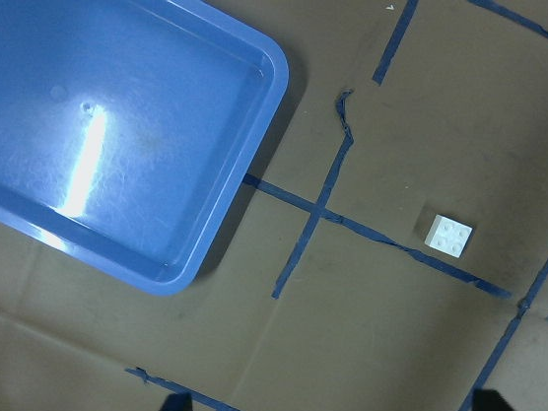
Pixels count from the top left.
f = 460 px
> If this photo were rotated a quarter turn clockwise, which part would the block located at (447, 236) end up in, top or bottom?
bottom
> Would nudging the block located at (447, 236) a little to the right in the camera's view make the gap between the block located at (447, 236) and the gripper smaller or larger?
larger
> If the goal is to get the blue tray located at (126, 113) nearer the photo's vertical midline, should I tap its left or right side?
left
